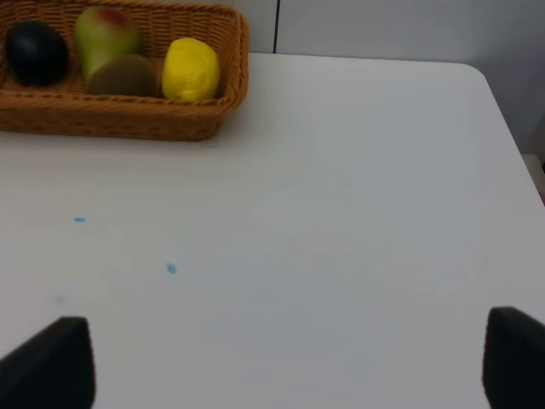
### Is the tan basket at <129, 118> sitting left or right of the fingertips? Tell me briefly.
My answer: left.

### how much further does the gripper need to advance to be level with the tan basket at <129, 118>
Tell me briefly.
400 mm more.

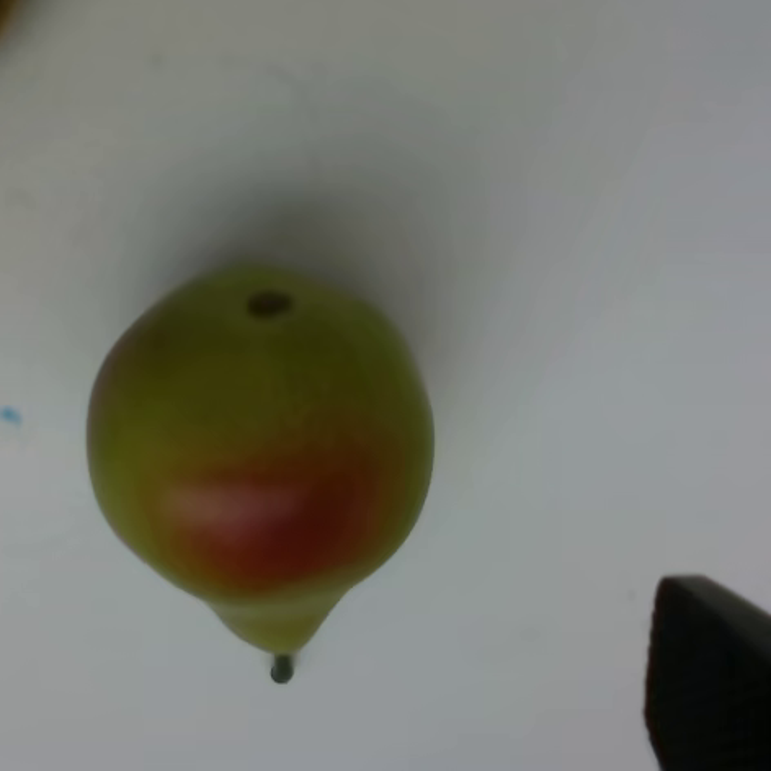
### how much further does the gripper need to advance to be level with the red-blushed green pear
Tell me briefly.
52 mm more.

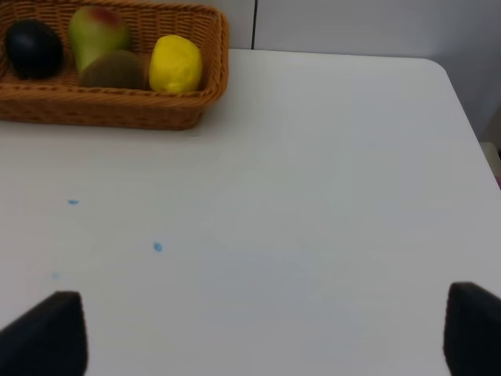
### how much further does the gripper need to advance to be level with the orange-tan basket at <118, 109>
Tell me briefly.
399 mm more.

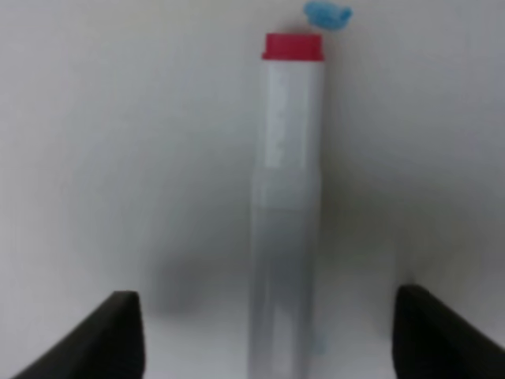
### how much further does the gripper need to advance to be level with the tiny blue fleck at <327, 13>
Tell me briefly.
22 mm more.

